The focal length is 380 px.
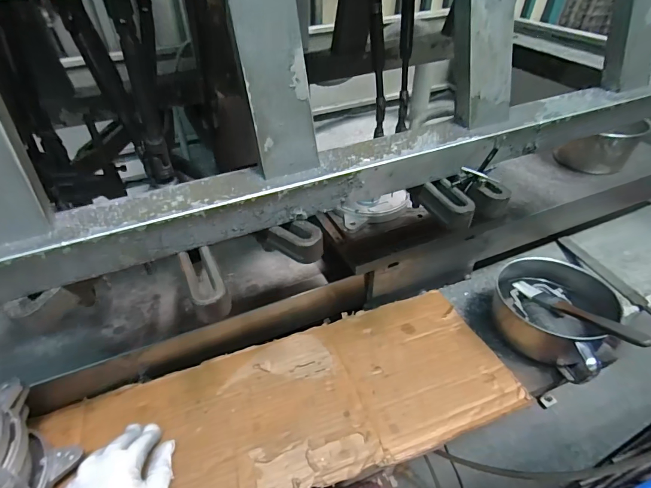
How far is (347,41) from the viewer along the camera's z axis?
2.067 ft

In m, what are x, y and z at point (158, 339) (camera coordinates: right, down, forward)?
(-0.229, 0.131, 0.507)

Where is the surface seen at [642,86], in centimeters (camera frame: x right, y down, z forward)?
(40.4, -20.2, 49.6)

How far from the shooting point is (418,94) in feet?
3.862

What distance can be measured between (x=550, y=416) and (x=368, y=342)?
41.11 inches

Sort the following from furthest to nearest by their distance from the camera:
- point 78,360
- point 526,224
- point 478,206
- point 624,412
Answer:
1. point 624,412
2. point 526,224
3. point 78,360
4. point 478,206

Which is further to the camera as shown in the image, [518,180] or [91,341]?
[518,180]

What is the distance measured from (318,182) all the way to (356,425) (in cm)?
29.6

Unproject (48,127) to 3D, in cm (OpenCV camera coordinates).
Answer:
(-32.6, -13.7, 43.0)

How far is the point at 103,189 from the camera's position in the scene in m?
0.438

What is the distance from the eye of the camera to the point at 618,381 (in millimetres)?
1224

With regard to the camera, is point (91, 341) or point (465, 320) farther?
point (465, 320)

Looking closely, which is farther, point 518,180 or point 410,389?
point 518,180

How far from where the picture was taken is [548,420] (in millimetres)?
1228

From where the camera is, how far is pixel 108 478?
36.7cm

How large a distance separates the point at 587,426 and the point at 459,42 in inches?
58.17

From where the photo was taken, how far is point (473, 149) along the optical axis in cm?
41.4

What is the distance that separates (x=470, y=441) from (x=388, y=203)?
975mm

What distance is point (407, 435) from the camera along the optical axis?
0.446 meters

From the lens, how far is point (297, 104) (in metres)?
0.335

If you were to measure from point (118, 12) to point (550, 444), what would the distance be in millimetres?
1490

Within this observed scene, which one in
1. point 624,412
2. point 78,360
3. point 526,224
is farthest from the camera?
point 624,412

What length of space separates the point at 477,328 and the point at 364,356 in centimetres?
18.6
